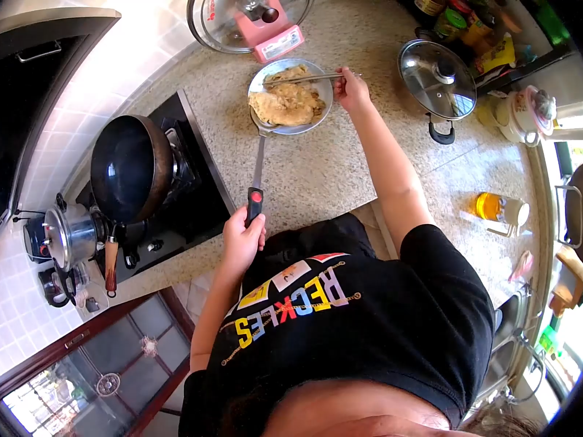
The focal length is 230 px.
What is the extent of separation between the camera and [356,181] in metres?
0.521

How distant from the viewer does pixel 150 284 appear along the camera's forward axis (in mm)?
662

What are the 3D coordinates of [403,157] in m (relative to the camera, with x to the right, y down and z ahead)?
(0.198, -0.105, 0.348)

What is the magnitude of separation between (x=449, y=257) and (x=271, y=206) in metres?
0.425

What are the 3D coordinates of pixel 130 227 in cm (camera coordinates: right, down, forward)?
(-65.7, 4.2, 75.1)

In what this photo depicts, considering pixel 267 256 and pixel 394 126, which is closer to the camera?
pixel 267 256

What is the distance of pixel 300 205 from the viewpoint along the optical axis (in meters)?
0.554

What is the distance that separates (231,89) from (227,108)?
59 millimetres

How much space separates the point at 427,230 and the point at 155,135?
0.533 meters

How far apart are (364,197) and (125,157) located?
2.082 ft

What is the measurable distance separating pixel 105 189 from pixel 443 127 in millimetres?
934

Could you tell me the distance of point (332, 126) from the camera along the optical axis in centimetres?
51.0

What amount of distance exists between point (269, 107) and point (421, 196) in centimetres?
36.3

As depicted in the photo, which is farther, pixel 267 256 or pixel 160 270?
pixel 160 270

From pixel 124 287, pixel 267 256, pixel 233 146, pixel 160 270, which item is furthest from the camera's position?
pixel 124 287

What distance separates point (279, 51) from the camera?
46.9cm

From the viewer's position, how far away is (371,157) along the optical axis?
387 millimetres

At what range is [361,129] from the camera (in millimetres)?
396

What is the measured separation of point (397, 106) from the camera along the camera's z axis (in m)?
0.462

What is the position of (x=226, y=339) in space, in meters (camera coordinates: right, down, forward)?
(-0.072, 0.139, 0.222)

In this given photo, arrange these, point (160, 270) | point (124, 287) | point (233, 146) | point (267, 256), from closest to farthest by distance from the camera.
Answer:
1. point (267, 256)
2. point (233, 146)
3. point (160, 270)
4. point (124, 287)

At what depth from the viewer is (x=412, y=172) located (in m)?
0.342
